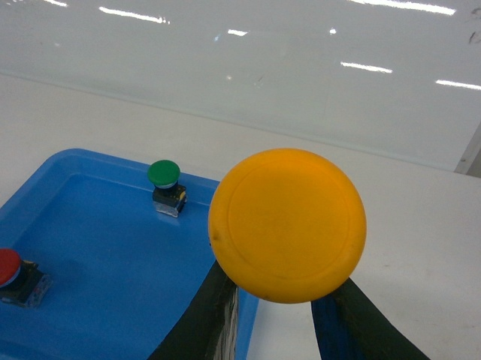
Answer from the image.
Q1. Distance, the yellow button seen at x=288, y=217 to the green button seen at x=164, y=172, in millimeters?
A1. around 298 mm

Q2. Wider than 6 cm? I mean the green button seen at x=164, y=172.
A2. no

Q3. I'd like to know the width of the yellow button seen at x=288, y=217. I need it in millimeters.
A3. around 37 mm

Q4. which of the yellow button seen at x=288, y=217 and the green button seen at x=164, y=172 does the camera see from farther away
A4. the green button

